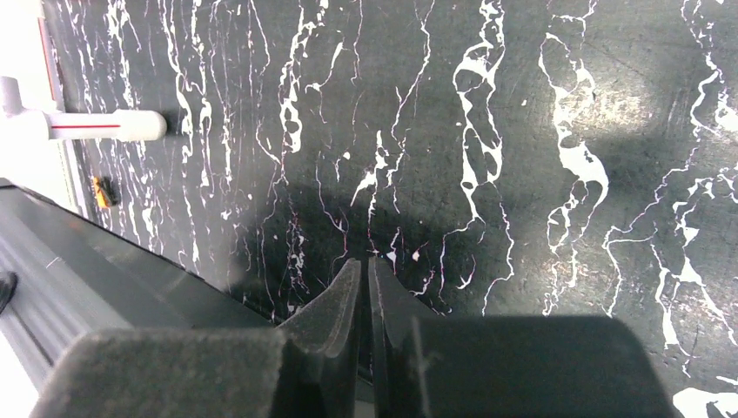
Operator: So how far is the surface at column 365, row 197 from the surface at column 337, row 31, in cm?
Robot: Roughly 11.9 centimeters in a straight line.
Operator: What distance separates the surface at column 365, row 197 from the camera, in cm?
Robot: It's roughly 28.5 centimeters from the lens.
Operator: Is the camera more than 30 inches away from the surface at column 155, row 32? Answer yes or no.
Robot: No
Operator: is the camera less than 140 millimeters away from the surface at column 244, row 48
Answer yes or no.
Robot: No
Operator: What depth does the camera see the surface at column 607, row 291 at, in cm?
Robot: Its depth is about 20.0 centimeters.
